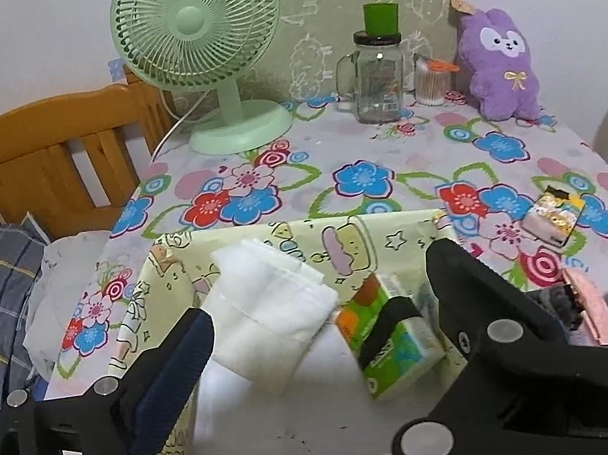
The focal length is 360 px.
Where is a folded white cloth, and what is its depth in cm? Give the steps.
Position in the image: (273, 319)
Opposite edges: (213, 283), (311, 344)
Size in the image = √((311 - 213)² + (344 - 283)²) = 115 px
Actual size ≈ 7.0 cm
Depth = focal length × actual size / size in the image = 360 × 7.0 / 115 = 21.9 cm
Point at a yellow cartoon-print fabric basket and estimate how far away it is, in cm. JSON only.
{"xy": [284, 233], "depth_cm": 22.3}
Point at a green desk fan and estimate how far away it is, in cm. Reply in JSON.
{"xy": [198, 30], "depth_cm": 34.8}
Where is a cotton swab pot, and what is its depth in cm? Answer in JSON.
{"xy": [432, 82], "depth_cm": 57.5}
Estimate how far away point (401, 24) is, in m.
0.583
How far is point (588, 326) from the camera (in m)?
0.230
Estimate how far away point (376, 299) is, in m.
0.227
